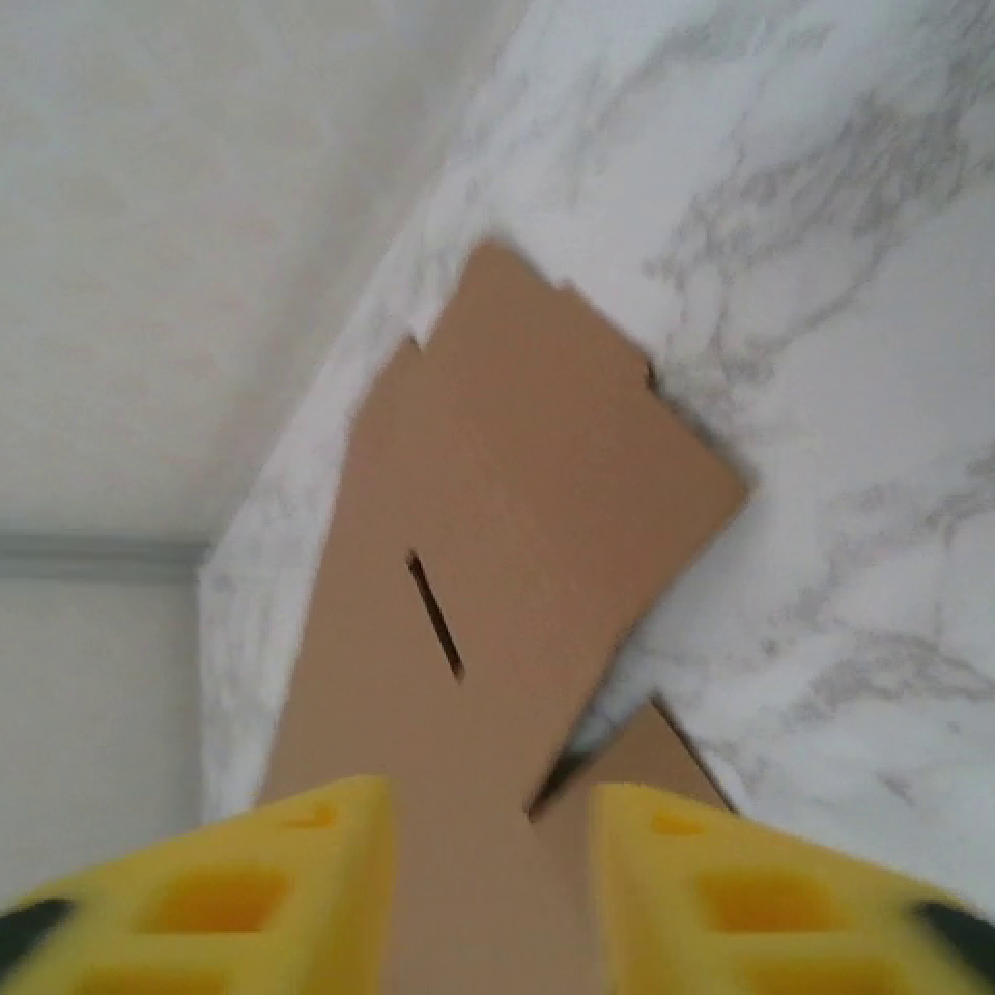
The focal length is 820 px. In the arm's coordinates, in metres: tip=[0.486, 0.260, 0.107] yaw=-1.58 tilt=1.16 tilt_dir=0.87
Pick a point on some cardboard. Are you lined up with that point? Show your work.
Cardboard: at (525, 498)
Going straight down, the gripper lands at: (962, 772)
Offset right in the image ≈ -0.128 m
Offset up in the image ≈ 0.069 m
Image right, in the arm's axes = (cos(yaw), sin(yaw)) = (cos(-1.58), sin(-1.58)) = (-0.009, -1.000)
Image up, in the arm's axes = (-sin(yaw), cos(yaw)) = (1.000, -0.009)
Move = offset right × image right + offset up × image up = -0.128 × (-0.009, -1.000) + 0.069 × (1.000, -0.009) = (0.070, 0.127) m
Target = tip + move = (0.486, 0.260) + (0.070, 0.127) = (0.556, 0.387) m
Distance to move = √(0.070² + 0.127²) = 0.145 m
Lined up (within 0.02 m)? 0.145 ≥ 0.02, so no
